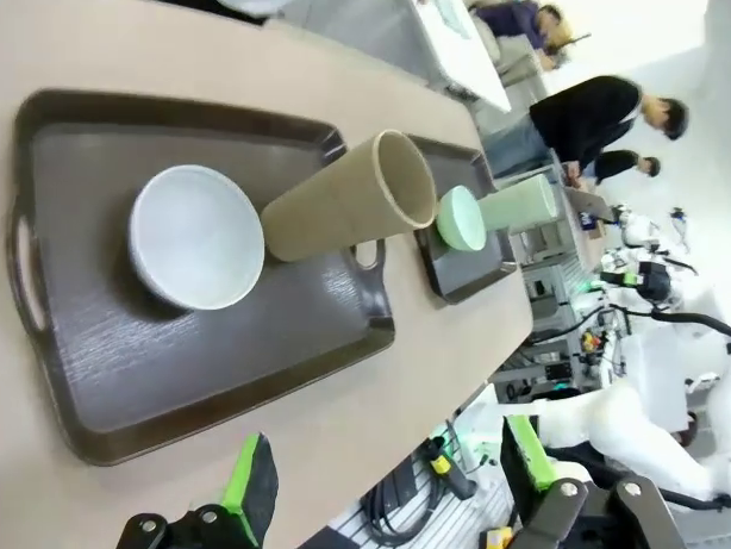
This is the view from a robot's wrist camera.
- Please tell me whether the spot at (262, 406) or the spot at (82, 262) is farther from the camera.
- the spot at (262, 406)
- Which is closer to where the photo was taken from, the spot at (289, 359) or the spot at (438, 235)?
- The spot at (289, 359) is the nearer one.
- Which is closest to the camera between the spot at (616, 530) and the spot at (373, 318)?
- The spot at (616, 530) is nearer.
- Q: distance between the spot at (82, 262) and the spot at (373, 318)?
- About 0.389 m apart.
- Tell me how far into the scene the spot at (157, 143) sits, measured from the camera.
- The camera is 0.365 m from the spot at (157, 143).
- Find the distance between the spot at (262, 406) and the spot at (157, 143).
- Close to 0.272 m.
